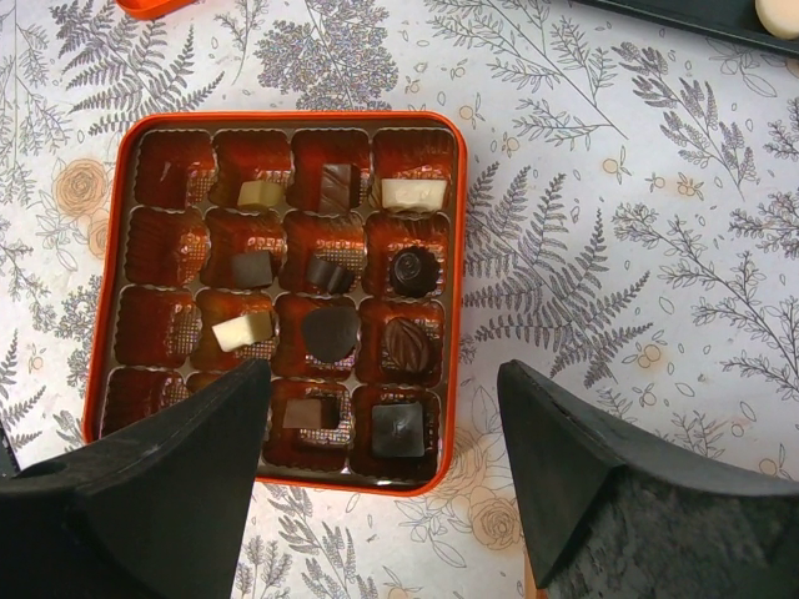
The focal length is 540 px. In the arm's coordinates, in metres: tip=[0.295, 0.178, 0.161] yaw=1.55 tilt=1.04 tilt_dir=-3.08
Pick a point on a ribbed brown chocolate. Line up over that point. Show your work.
Ribbed brown chocolate: at (408, 343)
Going straight down, the gripper lands at: (425, 381)
Offset right in the picture: about -0.008 m
Offset up in the picture: about 0.020 m
Picture right, in the arm's axes = (cos(yaw), sin(yaw)) = (cos(1.55), sin(1.55)) = (0.021, 1.000)
Picture up, in the arm's axes = (-sin(yaw), cos(yaw)) = (-1.000, 0.021)
Move = offset right * picture right + offset up * picture up = -0.008 * (0.021, 1.000) + 0.020 * (-1.000, 0.021) = (-0.020, -0.008) m
Goal = tip + move = (0.295, 0.178) + (-0.020, -0.008) = (0.275, 0.170) m
Length of the move = sqrt((-0.020)^2 + (-0.008)^2) = 0.022 m
Lined up before moving (within 0.02 m)? 0.022 >= 0.02, so no
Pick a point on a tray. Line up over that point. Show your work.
Tray: at (191, 155)
Going straight down, the gripper lands at: (425, 381)
Offset right in the picture: about -0.131 m
Offset up in the picture: about 0.129 m
Picture right, in the arm's axes = (cos(yaw), sin(yaw)) = (cos(1.55), sin(1.55)) = (0.021, 1.000)
Picture up, in the arm's axes = (-sin(yaw), cos(yaw)) = (-1.000, 0.021)
Move = offset right * picture right + offset up * picture up = -0.131 * (0.021, 1.000) + 0.129 * (-1.000, 0.021) = (-0.132, -0.128) m
Goal = tip + move = (0.295, 0.178) + (-0.132, -0.128) = (0.163, 0.050) m
Length of the move = sqrt((-0.132)^2 + (-0.128)^2) = 0.184 m
Lined up before moving (within 0.02 m)? 0.184 >= 0.02, so no
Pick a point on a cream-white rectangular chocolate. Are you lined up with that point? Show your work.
Cream-white rectangular chocolate: at (246, 330)
Going straight down, the gripper lands at: (425, 381)
Offset right in the picture: about -0.092 m
Offset up in the picture: about 0.027 m
Picture right, in the arm's axes = (cos(yaw), sin(yaw)) = (cos(1.55), sin(1.55)) = (0.021, 1.000)
Picture up, in the arm's axes = (-sin(yaw), cos(yaw)) = (-1.000, 0.021)
Move = offset right * picture right + offset up * picture up = -0.092 * (0.021, 1.000) + 0.027 * (-1.000, 0.021) = (-0.029, -0.091) m
Goal = tip + move = (0.295, 0.178) + (-0.029, -0.091) = (0.266, 0.087) m
Length of the move = sqrt((-0.029)^2 + (-0.091)^2) = 0.096 m
Lined up (within 0.02 m)? 0.096 >= 0.02, so no
